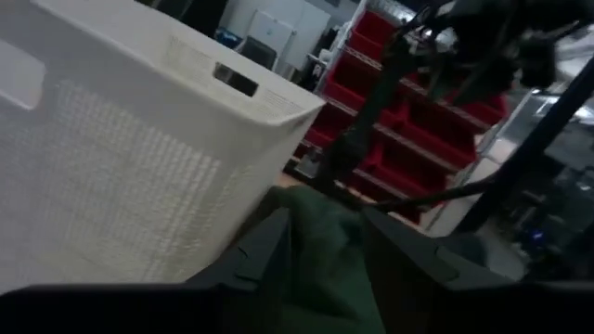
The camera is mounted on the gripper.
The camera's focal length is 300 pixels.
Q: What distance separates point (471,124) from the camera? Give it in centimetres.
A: 204.3 centimetres
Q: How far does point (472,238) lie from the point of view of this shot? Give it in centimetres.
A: 43.4 centimetres
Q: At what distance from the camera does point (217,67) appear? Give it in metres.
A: 0.491 metres
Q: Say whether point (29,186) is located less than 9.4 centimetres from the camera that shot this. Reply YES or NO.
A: NO
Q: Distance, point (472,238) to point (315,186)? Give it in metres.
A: 0.415 metres
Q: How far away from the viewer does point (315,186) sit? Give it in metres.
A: 0.787 metres
